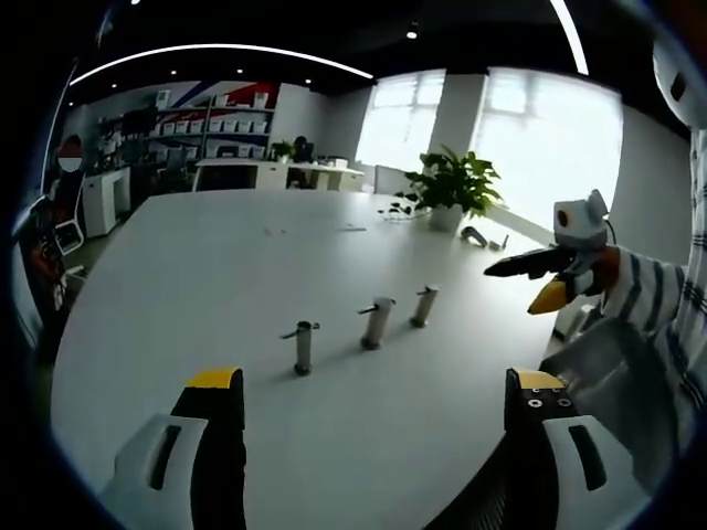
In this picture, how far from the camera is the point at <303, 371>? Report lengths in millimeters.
220 mm
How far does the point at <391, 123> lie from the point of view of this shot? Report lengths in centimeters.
340.7 cm
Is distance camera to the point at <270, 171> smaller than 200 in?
yes
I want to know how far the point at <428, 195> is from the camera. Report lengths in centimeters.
88.9 cm
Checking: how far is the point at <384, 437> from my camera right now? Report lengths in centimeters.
17.3 cm
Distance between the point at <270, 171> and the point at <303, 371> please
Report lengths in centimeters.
291.6 cm
